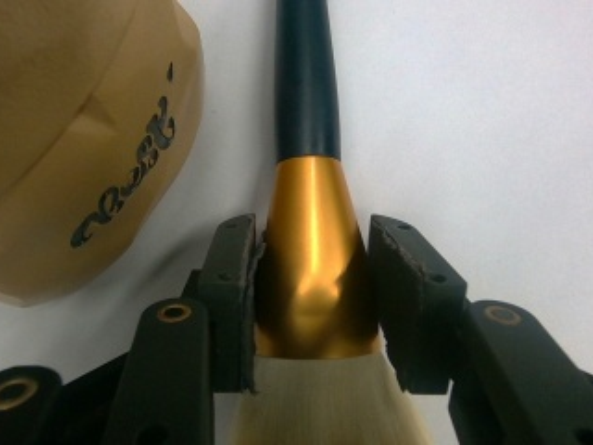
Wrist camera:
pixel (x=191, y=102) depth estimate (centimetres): 10
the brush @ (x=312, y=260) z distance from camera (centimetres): 8
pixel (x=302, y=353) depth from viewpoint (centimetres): 8
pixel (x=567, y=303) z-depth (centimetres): 12
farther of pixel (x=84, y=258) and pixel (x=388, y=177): pixel (x=388, y=177)
